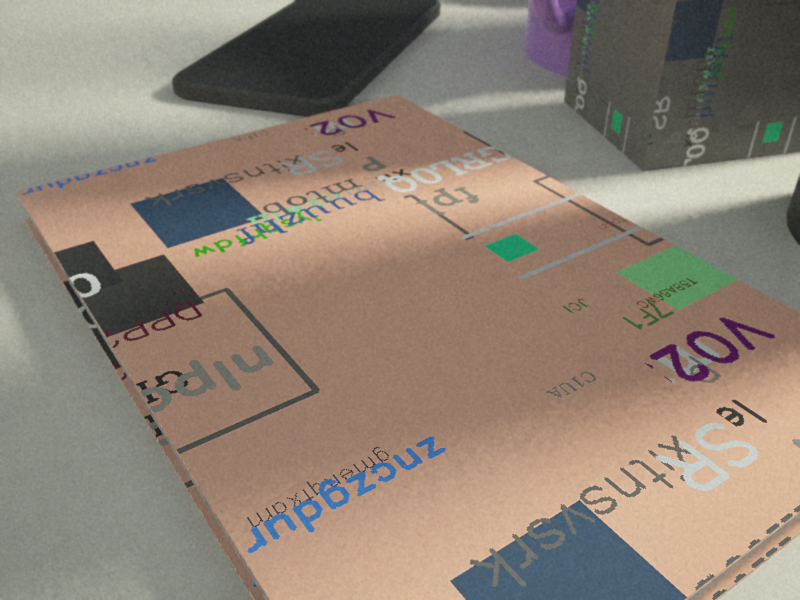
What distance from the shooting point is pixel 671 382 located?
0.172 metres

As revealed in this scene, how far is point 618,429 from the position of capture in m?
0.160

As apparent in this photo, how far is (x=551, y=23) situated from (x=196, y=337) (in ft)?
0.699

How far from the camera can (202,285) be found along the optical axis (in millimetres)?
202

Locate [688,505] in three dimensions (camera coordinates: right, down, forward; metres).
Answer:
(0.053, 0.038, 0.144)

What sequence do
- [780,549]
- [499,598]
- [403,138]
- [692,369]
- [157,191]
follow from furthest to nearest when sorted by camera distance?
[403,138] → [157,191] → [692,369] → [780,549] → [499,598]

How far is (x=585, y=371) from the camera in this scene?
0.175 m

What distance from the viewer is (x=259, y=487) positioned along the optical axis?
14.8 cm

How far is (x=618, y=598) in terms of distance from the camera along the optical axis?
0.129 meters

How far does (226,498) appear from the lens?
0.477 ft

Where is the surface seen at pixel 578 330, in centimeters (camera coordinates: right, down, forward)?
(4.2, 0.7, 18.7)

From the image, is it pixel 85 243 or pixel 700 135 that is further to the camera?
pixel 700 135

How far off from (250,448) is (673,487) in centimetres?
8.1

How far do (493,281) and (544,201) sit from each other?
47 millimetres

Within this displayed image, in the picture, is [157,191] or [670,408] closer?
[670,408]

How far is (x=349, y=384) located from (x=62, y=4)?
1.249ft

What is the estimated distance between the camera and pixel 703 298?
0.647ft
